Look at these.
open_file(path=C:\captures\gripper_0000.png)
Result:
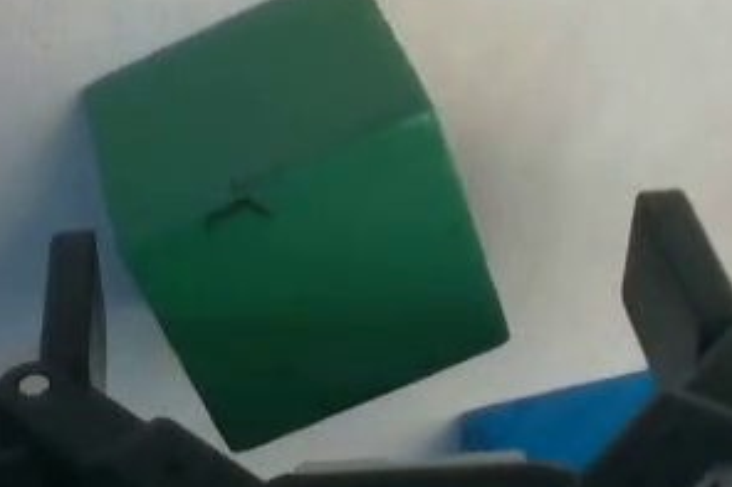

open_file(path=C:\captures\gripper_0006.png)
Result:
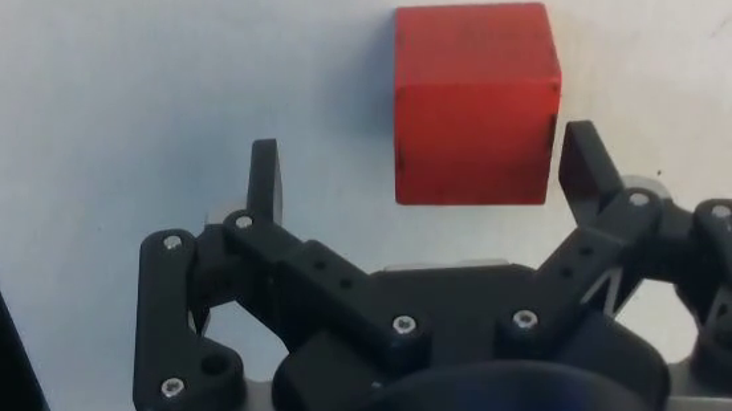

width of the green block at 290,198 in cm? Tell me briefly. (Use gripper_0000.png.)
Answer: Something like 5.0cm.
